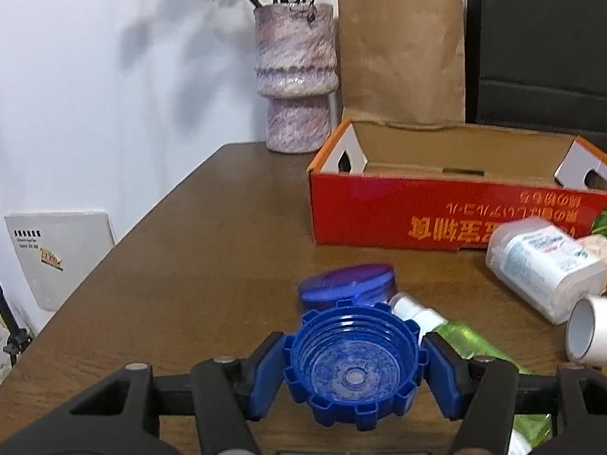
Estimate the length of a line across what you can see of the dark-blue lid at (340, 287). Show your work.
Real span ≈ 6.3 cm
Opposite edges: (298, 292), (395, 281)
Span in pixels = √((395 − 298)² + (292 − 281)²) = 98 px
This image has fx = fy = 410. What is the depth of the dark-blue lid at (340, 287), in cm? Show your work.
Depth = focal length × real span / span in pixels = 410 × 6.3 / 98 = 26.4 cm
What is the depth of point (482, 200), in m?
0.328
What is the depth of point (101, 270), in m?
0.332
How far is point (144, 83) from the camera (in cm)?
68.6
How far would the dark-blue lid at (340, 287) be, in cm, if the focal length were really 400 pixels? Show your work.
Depth = focal length × real span / span in pixels = 400 × 6.3 / 98 = 25.7 cm
